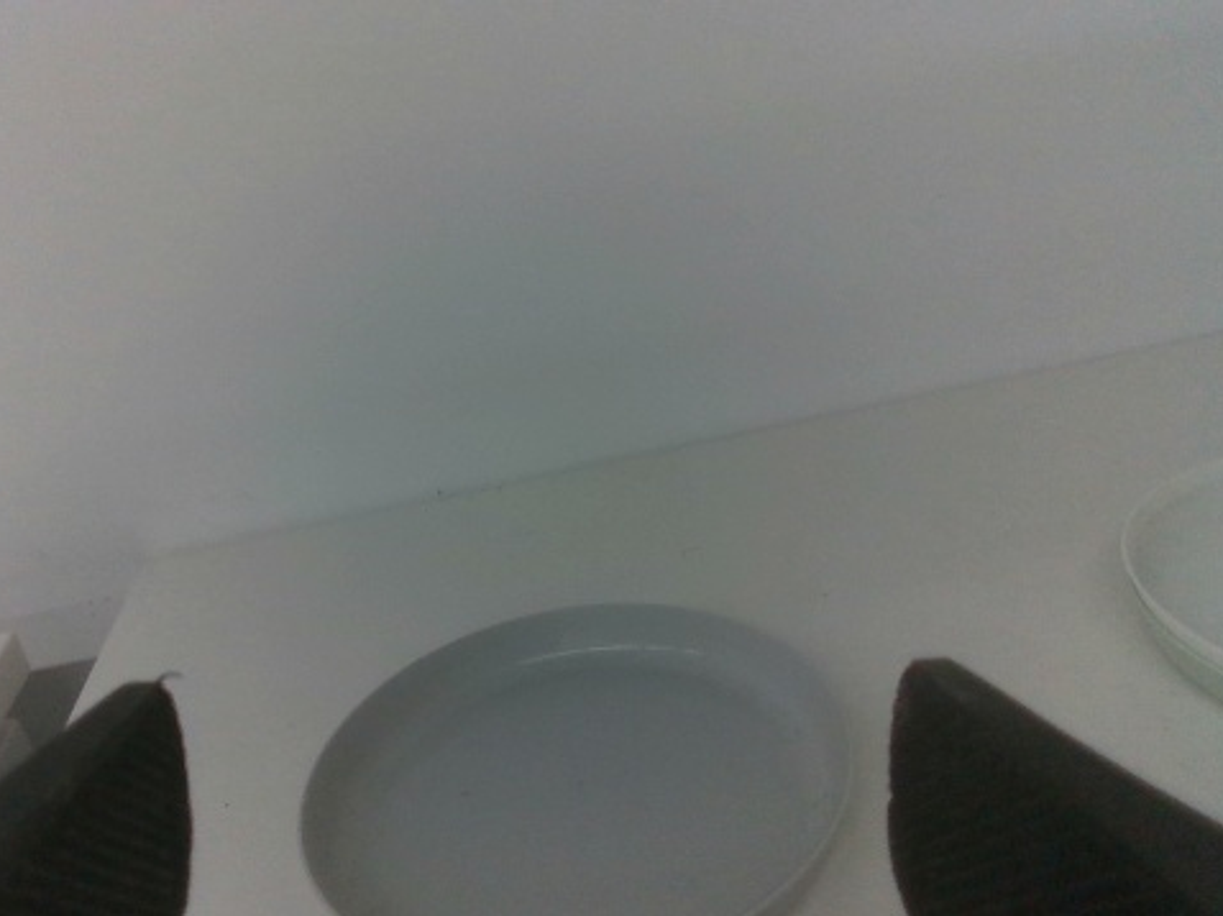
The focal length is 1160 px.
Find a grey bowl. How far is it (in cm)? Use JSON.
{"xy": [576, 766], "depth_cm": 41.9}
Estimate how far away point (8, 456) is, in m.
0.633
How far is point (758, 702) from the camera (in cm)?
43.1
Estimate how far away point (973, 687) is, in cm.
10.9
